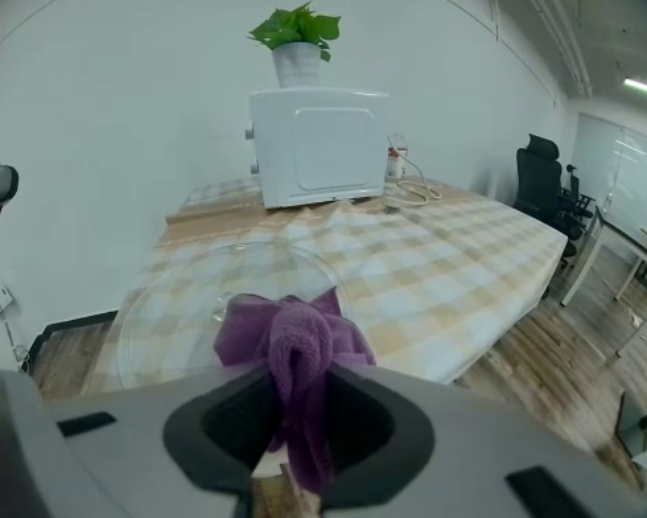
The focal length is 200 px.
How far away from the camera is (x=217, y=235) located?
0.362 m

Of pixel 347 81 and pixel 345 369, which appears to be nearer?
pixel 345 369

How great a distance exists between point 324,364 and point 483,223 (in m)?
0.510

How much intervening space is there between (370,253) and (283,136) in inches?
11.07

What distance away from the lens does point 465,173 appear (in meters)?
1.648

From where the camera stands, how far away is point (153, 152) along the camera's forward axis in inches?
28.89

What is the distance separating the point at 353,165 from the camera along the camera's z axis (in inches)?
16.94

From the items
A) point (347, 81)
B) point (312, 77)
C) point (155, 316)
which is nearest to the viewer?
point (155, 316)

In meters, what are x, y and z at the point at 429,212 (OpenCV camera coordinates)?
(0.256, -0.112, 0.450)

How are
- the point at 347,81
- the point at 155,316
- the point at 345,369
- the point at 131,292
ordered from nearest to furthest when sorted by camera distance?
1. the point at 345,369
2. the point at 155,316
3. the point at 131,292
4. the point at 347,81

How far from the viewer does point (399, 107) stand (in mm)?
1113

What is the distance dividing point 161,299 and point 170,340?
0.079m

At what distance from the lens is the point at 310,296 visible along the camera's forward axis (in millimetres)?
216

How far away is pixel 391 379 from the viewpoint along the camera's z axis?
76 mm

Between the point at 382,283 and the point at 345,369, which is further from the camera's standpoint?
the point at 382,283

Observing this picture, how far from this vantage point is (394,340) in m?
0.170

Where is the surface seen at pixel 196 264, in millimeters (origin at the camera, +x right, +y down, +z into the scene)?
(-196, 9, 271)

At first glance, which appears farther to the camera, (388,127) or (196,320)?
(388,127)

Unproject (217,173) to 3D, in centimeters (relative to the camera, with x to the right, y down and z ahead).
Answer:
(-55.8, -46.1, 92.7)

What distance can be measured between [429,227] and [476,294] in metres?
0.185

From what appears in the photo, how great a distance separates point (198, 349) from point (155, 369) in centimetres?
4.6

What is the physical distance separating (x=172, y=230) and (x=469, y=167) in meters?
2.303

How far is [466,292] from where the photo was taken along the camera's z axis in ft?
0.727
